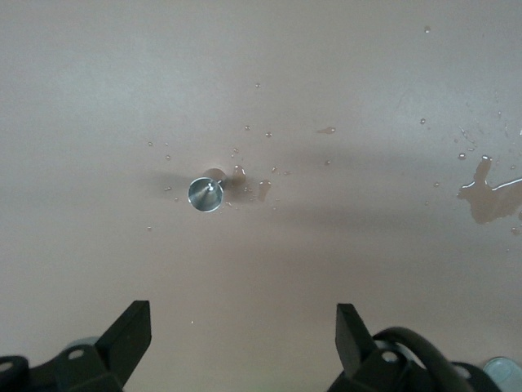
Which is further off, point (221,31) or the brown puddle at (490,196)? Answer in a sentence.

It's the brown puddle at (490,196).

What's the length of the vector from the brown puddle at (490,196) to point (221,31)? (Unit: centimeters) Tell me briefly.

Estimated: 54.7cm.

Measure how far point (382,65) and the grey-rimmed cup at (205,193) are from each other. (Unit: centimeters) Answer in a sentence.

It's about 35.0cm.

Judging from the image, how far is point (107,304) from point (169,296)? (Unit: centimeters) Tell me briefly.

roughly 11.8cm

